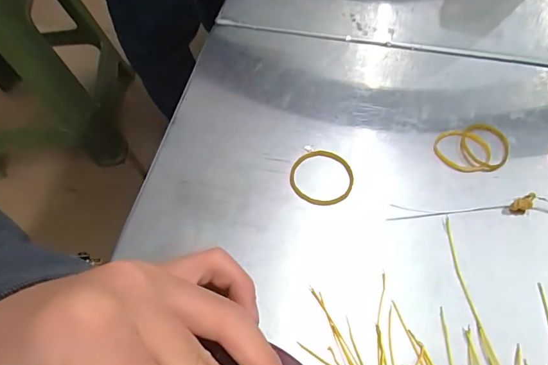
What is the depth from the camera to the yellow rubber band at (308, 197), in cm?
22.2
